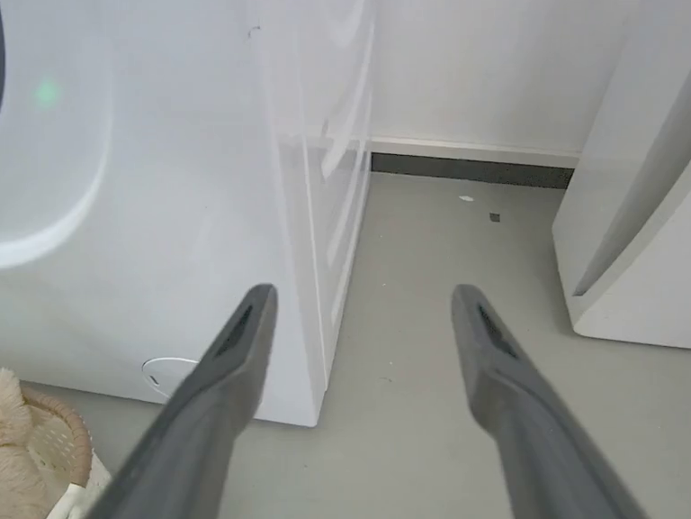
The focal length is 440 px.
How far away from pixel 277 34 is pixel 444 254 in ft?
1.73

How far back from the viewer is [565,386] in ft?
1.70

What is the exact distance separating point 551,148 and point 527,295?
286 mm

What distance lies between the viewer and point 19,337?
1.378 ft

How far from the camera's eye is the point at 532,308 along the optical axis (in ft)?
1.99

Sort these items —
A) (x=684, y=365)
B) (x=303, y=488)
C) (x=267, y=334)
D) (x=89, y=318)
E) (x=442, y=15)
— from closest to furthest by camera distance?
(x=267, y=334) < (x=89, y=318) < (x=303, y=488) < (x=684, y=365) < (x=442, y=15)

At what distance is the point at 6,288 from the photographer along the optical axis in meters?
0.36

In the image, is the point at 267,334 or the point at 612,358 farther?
the point at 612,358

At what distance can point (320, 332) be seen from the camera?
0.43m

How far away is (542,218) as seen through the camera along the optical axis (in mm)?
737

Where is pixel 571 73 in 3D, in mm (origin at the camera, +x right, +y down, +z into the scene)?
(339, -278, 655)

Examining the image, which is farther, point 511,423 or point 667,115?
point 667,115

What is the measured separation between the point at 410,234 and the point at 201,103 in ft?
1.79

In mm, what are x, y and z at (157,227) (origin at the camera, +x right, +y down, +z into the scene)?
(-114, -19, 274)

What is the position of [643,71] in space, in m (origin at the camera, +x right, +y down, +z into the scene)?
(0.293, -0.184, 0.424)

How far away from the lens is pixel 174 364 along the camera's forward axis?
0.40 meters

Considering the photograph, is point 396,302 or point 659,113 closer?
point 659,113

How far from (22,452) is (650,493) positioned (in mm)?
575

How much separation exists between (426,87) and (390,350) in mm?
432

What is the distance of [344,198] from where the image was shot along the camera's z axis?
49.7cm

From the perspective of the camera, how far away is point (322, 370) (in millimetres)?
462

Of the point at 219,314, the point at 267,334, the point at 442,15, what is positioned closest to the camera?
the point at 267,334

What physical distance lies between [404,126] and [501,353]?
29.20 inches
